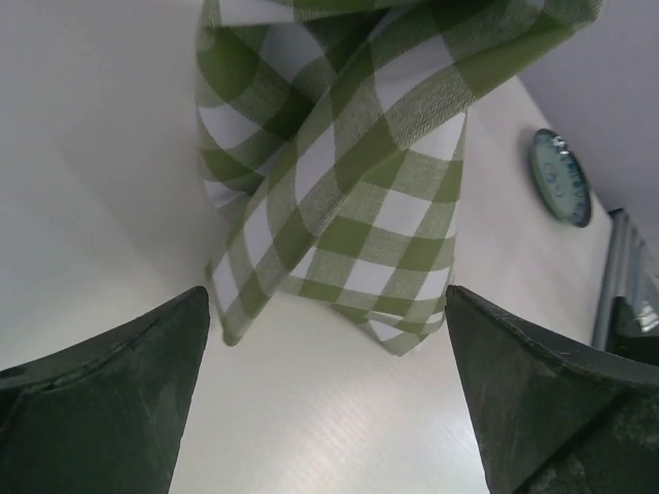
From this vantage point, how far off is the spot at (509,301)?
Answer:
About 0.421 m from the camera.
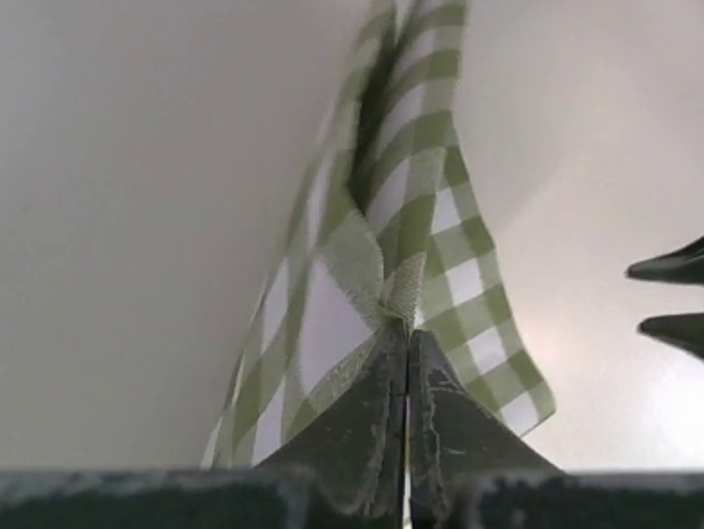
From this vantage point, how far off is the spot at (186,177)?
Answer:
About 0.378 m from the camera.
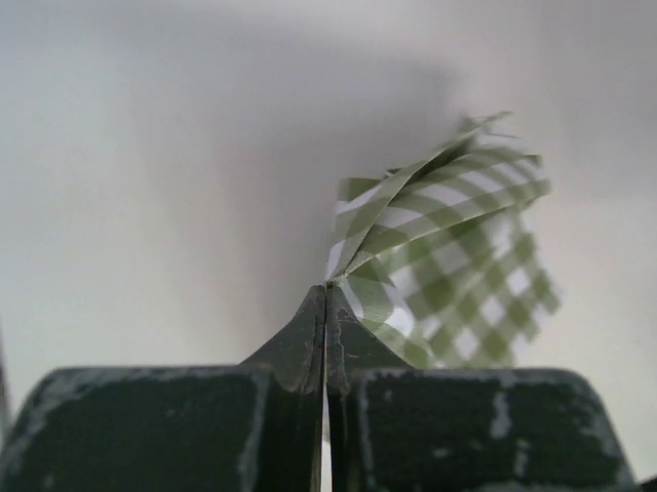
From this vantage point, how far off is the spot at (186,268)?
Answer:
About 0.339 m from the camera.
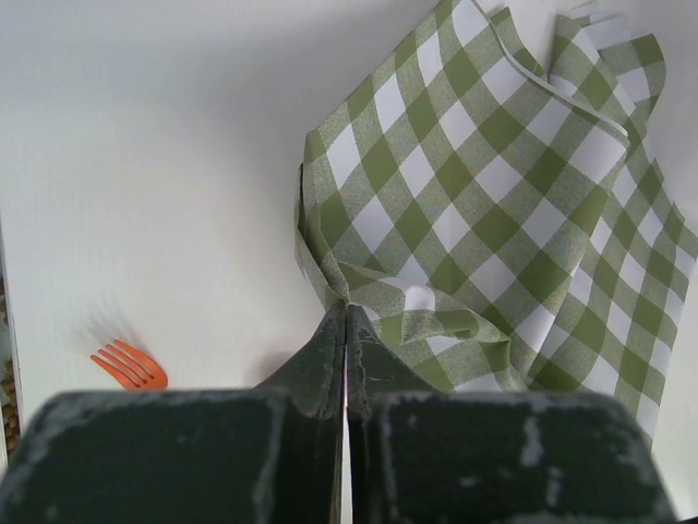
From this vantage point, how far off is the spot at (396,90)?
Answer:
About 0.279 m from the camera.
